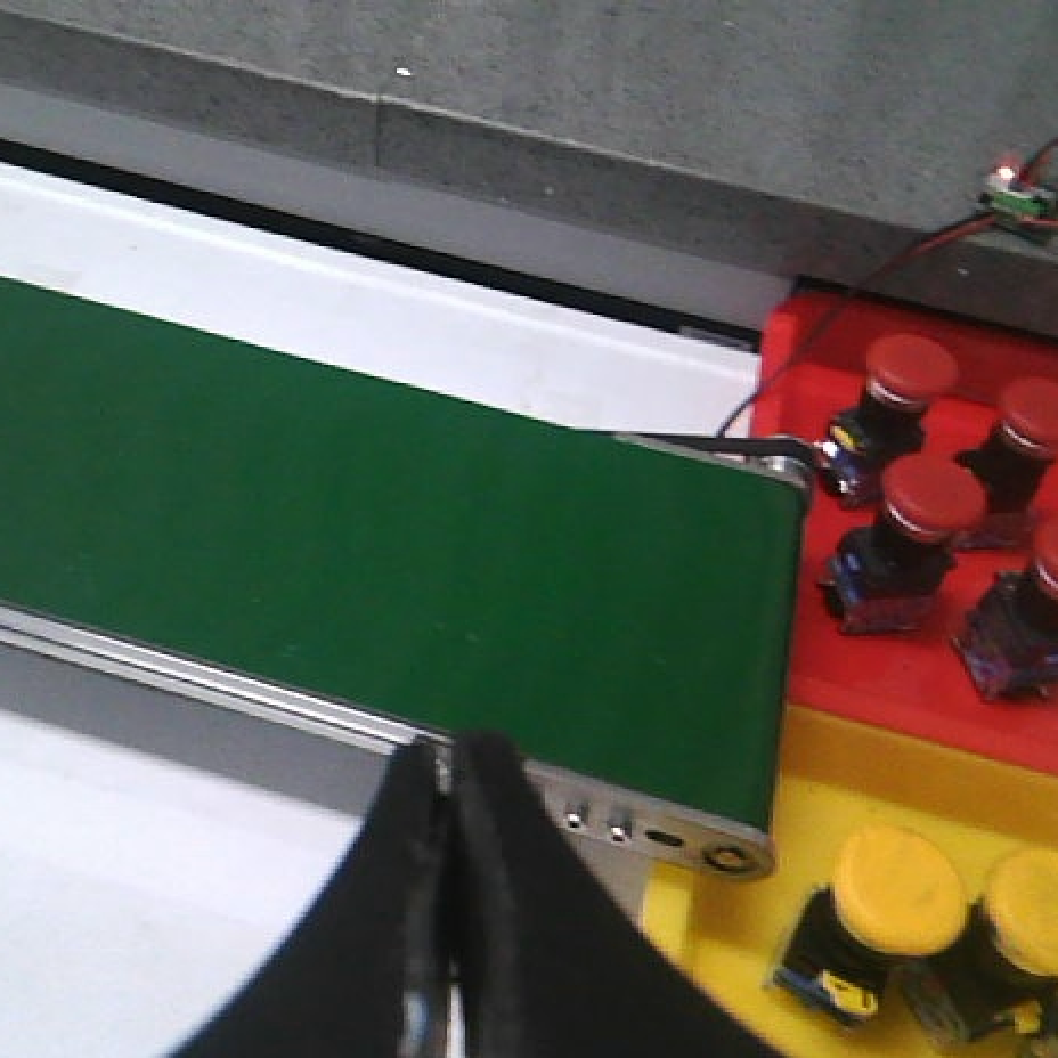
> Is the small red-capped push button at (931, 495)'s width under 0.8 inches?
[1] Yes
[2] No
2
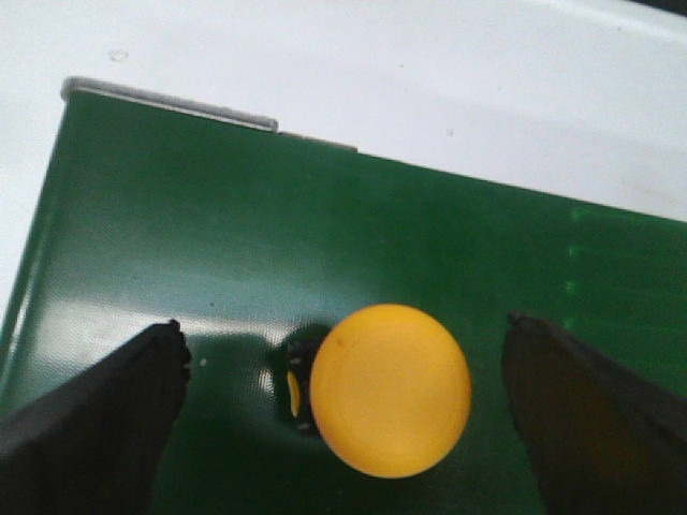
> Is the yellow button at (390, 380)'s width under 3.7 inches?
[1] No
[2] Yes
2
